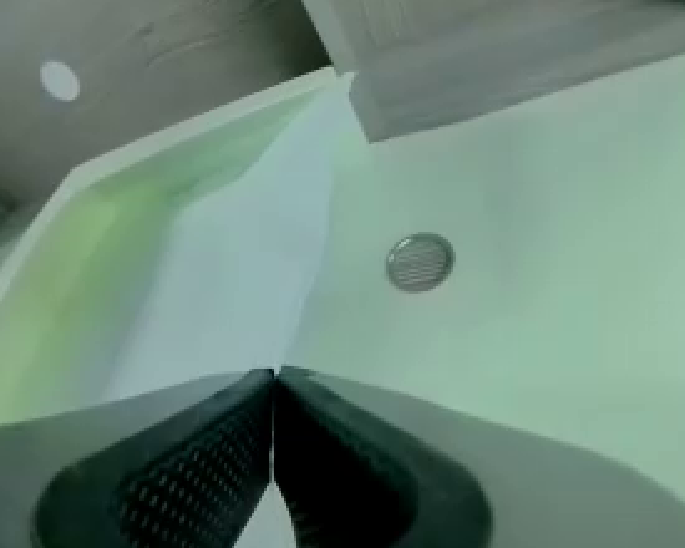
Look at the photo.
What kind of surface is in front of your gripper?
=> It is a smooth, pale surface with a greenish tint.
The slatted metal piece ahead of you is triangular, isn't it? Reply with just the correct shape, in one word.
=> Round
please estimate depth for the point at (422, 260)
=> ~16.1 centimetres
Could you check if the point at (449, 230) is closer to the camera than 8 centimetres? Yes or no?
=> no
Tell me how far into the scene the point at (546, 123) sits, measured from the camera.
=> ~17.2 centimetres
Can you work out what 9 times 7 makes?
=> It makes 63.
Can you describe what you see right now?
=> I see my dark gripper fingers in front of a pale greenish surface with a round slatted metal piece set in it, and greyish-brown areas near the top.
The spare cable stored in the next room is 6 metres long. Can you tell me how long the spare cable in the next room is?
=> The spare cable is 6 metres long.
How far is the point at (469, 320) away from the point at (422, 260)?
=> ~3.2 centimetres
